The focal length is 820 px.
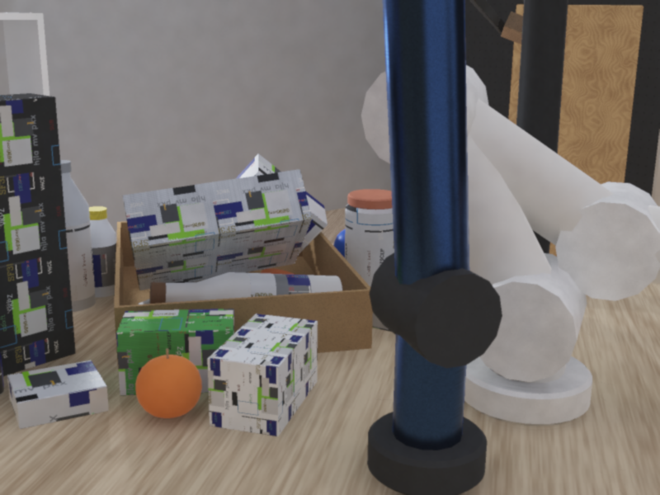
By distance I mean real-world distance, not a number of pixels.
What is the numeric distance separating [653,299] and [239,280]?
24.10 inches

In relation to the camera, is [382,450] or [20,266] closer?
[382,450]

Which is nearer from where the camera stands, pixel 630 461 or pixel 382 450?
pixel 382 450

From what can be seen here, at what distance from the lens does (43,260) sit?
92.2 centimetres

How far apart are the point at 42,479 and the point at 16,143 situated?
0.36 metres

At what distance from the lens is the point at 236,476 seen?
0.72m

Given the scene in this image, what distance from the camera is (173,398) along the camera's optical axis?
2.614 ft

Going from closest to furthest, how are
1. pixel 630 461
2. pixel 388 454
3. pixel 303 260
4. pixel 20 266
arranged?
pixel 388 454, pixel 630 461, pixel 20 266, pixel 303 260

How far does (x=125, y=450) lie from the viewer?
76.4 cm

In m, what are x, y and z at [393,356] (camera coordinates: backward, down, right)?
(-0.980, 0.130, 0.075)

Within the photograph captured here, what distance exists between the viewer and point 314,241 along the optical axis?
4.158ft

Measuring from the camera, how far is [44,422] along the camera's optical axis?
31.85 inches

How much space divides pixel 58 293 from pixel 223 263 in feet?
0.73

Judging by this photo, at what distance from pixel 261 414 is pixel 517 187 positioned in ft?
1.11

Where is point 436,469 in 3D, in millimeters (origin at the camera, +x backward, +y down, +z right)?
(-681, 184, 88)

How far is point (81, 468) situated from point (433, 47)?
1.550 ft

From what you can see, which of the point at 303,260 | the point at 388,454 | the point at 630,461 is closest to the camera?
the point at 388,454

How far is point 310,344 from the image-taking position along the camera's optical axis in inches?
34.29

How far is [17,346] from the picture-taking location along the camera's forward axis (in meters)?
0.92

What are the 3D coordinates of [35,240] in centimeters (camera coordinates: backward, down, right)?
(-91.1, -0.8, -32.6)

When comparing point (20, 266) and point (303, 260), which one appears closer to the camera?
point (20, 266)

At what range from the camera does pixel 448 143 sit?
628mm

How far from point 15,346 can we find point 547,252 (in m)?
0.74
